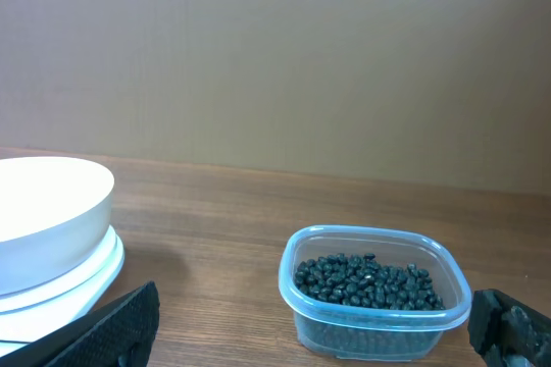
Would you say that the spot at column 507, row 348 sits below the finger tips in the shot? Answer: Yes.
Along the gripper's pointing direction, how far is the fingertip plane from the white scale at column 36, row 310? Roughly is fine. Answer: It's 13 cm.
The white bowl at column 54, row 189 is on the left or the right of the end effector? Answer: That's left.
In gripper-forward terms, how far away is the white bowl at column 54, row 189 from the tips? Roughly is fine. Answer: 25 cm more.
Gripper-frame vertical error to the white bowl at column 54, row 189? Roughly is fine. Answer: The TCP, moving up or down in the end effector's frame to center on the white bowl at column 54, row 189, needs to go 8 cm down.
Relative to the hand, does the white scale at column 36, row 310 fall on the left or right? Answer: My answer: left.
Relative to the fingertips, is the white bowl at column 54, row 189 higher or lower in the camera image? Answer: In the camera image, the white bowl at column 54, row 189 appears higher than the fingertips.
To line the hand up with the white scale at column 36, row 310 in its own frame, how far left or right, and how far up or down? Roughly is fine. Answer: It's 24 cm to the left and 14 cm down in the gripper's frame.
